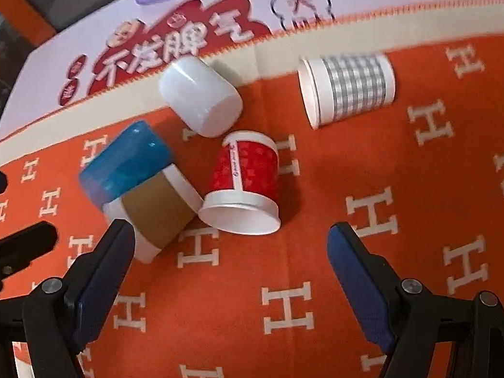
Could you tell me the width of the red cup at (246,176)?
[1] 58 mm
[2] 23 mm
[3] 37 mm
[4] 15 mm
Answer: 1
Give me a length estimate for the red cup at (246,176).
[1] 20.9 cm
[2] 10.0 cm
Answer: 2
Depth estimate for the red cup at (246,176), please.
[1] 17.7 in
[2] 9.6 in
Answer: 2
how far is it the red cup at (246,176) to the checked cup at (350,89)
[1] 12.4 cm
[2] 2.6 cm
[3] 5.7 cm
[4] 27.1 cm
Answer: 1
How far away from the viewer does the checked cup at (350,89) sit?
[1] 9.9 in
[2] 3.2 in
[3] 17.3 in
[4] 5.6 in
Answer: 1
